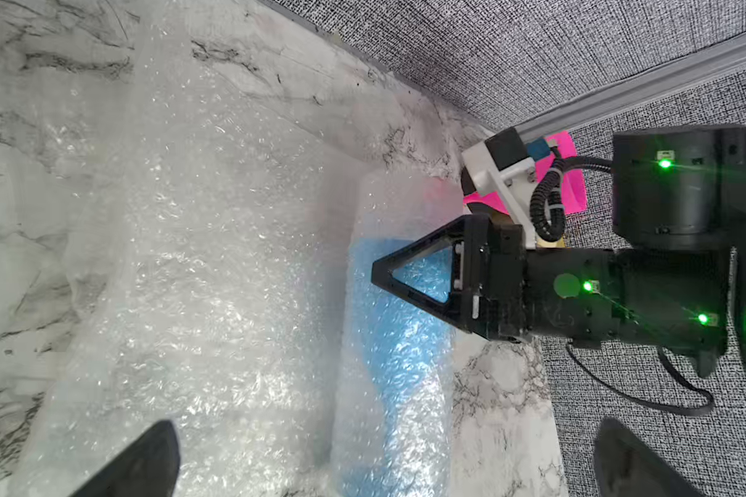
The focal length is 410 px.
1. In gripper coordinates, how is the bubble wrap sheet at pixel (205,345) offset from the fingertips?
left by 11.1 cm; down by 10.8 cm; forward by 13.7 cm
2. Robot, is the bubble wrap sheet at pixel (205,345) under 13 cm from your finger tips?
no
